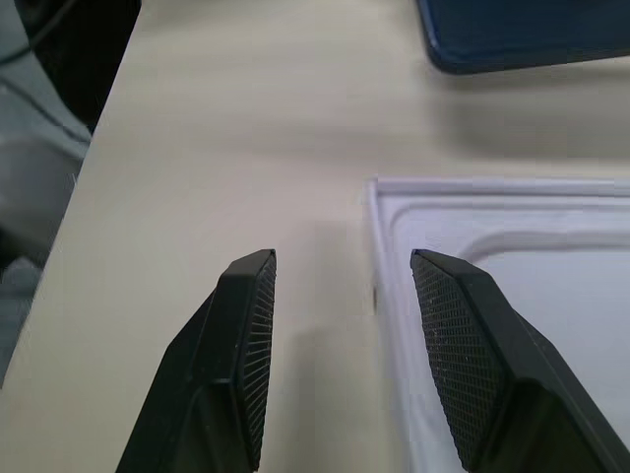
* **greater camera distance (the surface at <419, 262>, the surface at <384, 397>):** The surface at <384, 397>.
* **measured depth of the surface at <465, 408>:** 0.070 m.
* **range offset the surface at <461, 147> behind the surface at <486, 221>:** 0.027 m.
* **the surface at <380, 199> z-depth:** 0.162 m.
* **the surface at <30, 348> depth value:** 0.135 m.
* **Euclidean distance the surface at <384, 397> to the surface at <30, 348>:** 0.123 m.
